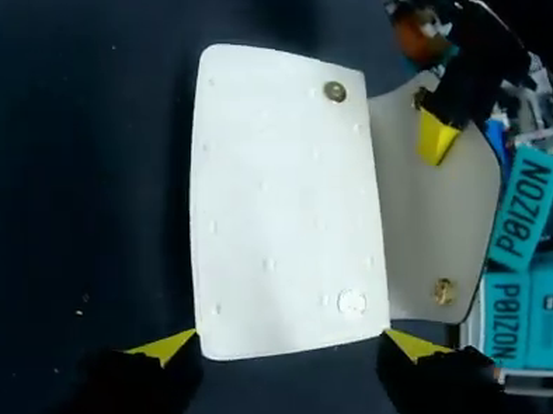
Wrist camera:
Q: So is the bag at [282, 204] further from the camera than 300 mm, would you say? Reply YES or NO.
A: NO
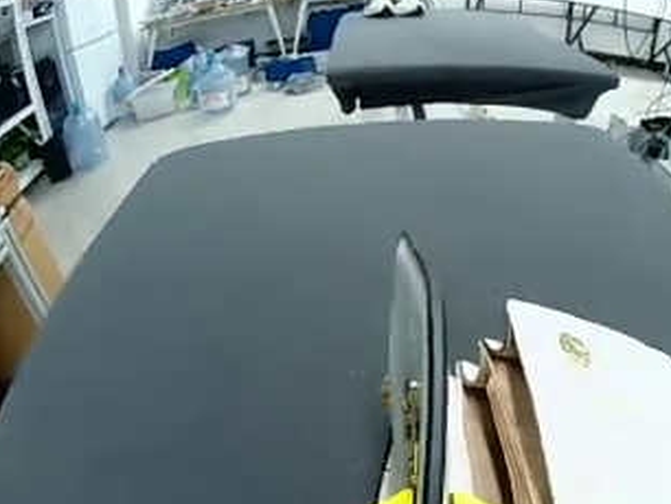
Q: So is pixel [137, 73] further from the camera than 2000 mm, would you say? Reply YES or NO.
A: YES
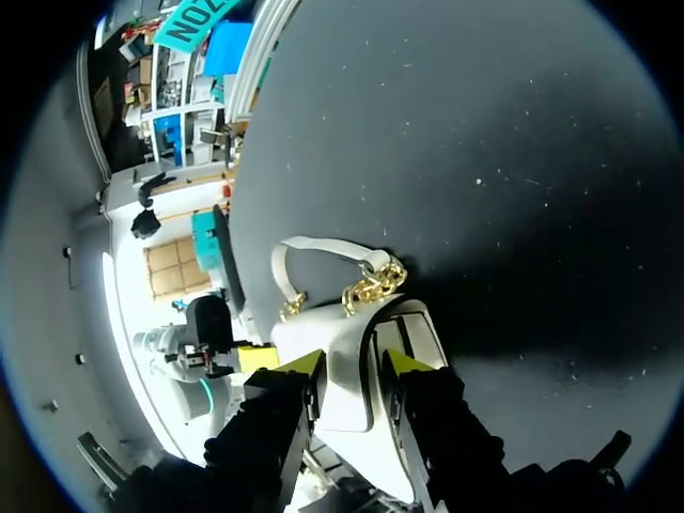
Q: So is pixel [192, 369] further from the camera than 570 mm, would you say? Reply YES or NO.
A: NO
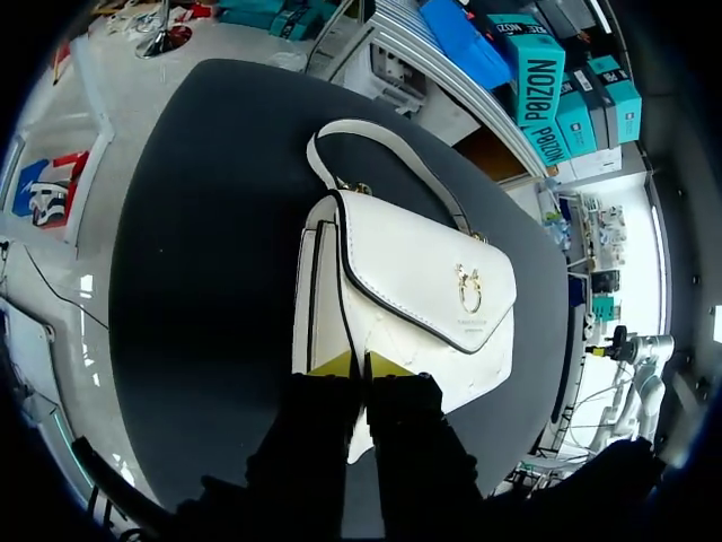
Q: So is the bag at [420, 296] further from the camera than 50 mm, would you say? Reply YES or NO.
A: YES
